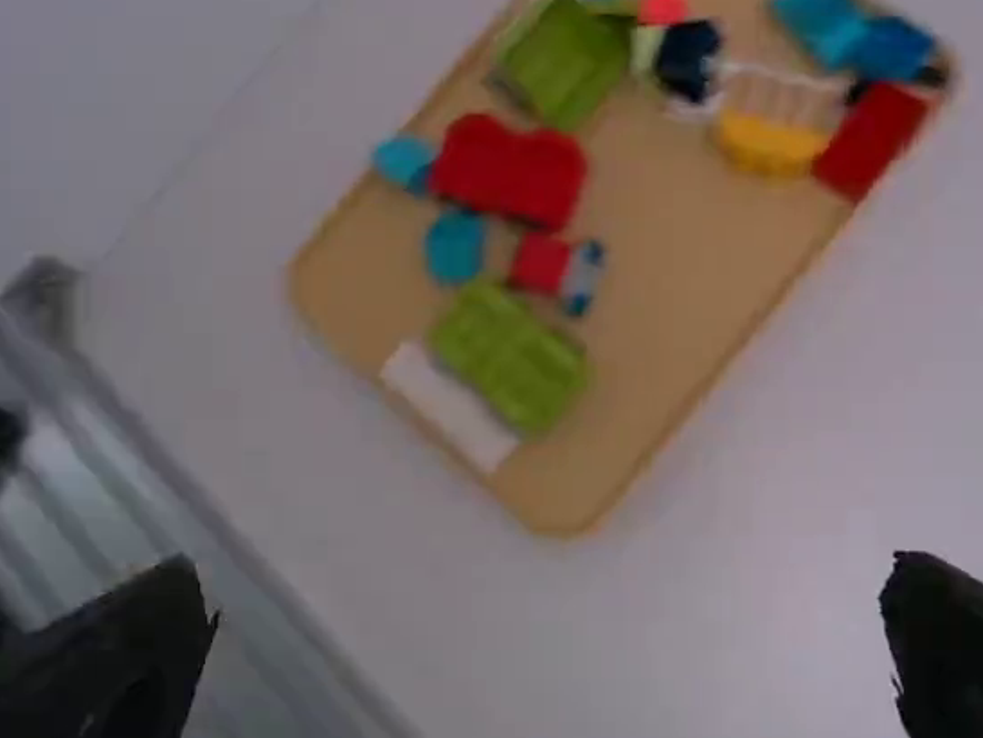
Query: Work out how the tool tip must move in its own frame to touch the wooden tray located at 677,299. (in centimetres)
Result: 7.9 right, 9.2 down and 32.1 forward
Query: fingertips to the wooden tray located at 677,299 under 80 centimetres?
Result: Yes.
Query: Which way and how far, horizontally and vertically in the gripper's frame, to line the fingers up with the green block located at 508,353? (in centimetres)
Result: 2.2 left and 11.7 down
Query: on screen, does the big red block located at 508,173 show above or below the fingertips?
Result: Above.
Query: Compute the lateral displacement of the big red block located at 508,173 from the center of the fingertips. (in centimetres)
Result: 2.3 left
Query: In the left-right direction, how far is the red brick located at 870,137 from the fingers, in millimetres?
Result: 186 right
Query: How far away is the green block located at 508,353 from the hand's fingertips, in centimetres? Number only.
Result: 32.1
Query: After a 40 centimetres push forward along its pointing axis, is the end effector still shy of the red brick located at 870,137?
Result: No.
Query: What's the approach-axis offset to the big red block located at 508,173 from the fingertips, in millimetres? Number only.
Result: 364
